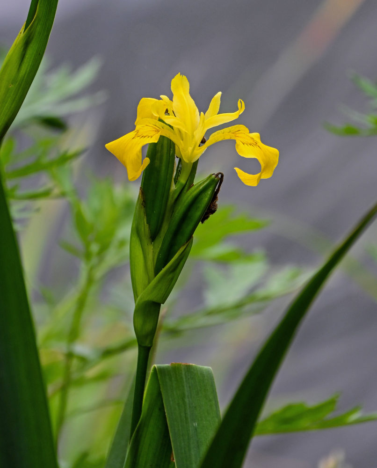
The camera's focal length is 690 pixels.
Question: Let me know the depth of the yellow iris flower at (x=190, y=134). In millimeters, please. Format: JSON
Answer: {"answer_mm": 317}

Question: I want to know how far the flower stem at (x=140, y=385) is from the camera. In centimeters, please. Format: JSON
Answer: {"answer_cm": 30.1}

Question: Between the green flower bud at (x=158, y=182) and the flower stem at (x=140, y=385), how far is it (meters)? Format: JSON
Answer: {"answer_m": 0.090}

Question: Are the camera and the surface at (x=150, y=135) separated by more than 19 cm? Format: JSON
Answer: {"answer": true}

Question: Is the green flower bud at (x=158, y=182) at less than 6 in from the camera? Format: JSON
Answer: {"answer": false}

